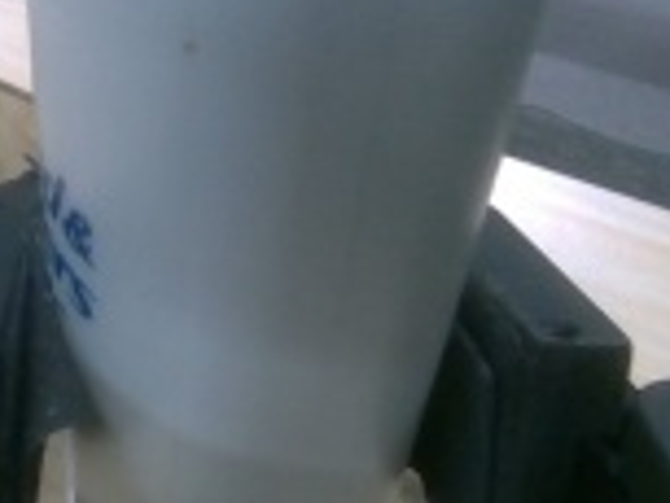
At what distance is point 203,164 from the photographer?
2.36 inches

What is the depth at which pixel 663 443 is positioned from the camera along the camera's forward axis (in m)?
0.072

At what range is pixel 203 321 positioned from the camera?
0.220ft

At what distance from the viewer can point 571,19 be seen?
195.6 centimetres

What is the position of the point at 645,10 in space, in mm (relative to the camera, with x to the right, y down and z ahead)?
(596, -480, 2020)

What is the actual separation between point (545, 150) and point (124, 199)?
162.1 centimetres

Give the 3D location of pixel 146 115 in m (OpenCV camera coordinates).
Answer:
(-0.012, -0.009, 0.059)

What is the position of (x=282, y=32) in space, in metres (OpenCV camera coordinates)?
(-0.003, -0.013, 0.055)

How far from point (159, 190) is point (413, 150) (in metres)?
0.016

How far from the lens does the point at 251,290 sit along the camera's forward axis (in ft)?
0.215

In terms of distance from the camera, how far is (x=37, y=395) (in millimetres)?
79

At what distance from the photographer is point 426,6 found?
5.6 cm

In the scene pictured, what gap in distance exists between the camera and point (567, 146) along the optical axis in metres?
1.655

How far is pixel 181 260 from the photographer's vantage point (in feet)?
0.211
